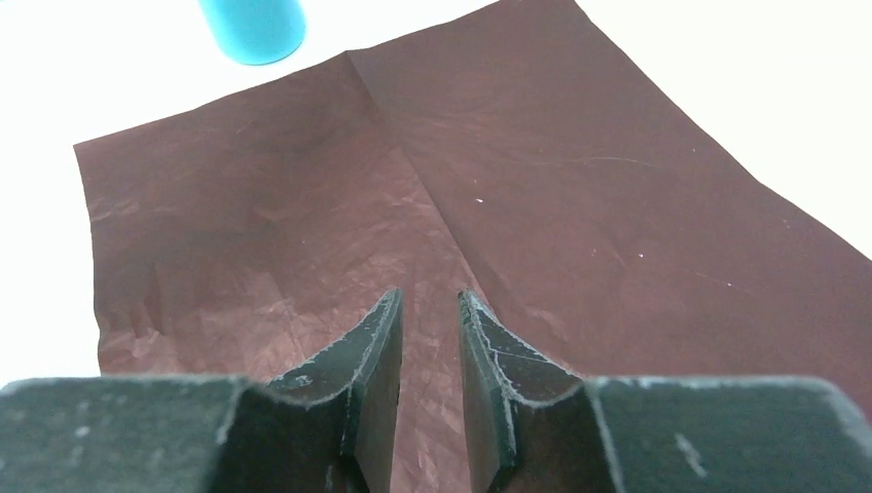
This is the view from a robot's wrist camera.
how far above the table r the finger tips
18.2 cm
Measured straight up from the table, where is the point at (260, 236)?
0.0 cm
